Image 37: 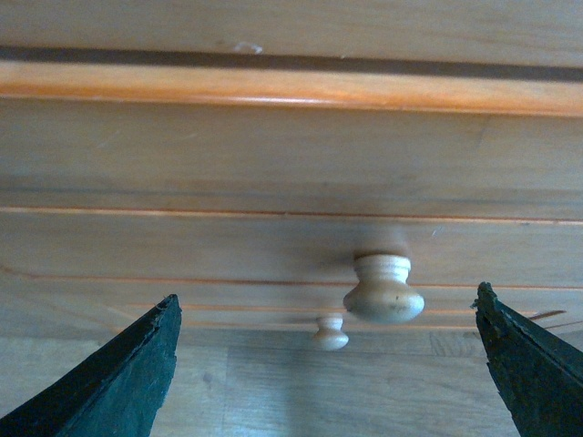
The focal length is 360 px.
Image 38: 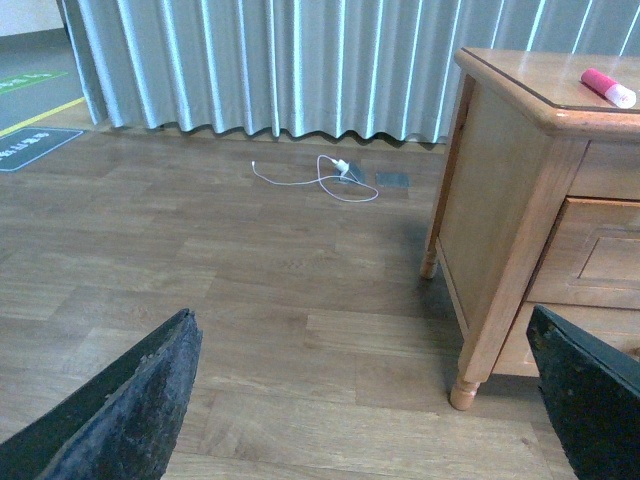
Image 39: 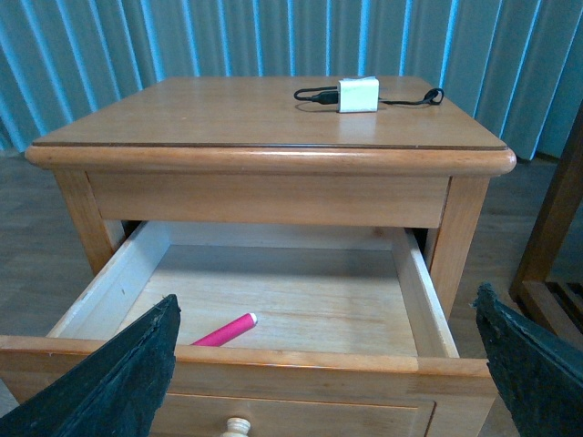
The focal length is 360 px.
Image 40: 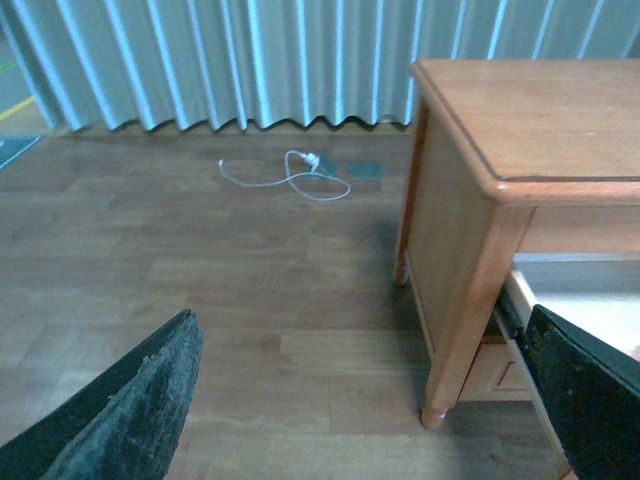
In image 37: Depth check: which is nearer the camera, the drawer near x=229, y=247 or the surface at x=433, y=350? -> the drawer near x=229, y=247
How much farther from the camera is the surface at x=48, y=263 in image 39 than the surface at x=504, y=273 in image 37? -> 90.6cm
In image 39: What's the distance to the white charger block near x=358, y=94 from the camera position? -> 44.4cm
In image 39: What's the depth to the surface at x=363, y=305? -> 44.7cm
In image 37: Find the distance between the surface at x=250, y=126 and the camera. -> 6.0cm
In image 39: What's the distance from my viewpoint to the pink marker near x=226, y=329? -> 40.2cm
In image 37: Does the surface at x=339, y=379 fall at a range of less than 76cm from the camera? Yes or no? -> yes
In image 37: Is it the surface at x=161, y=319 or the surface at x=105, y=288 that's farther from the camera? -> the surface at x=105, y=288
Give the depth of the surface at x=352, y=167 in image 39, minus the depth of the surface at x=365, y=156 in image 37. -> 28.1cm
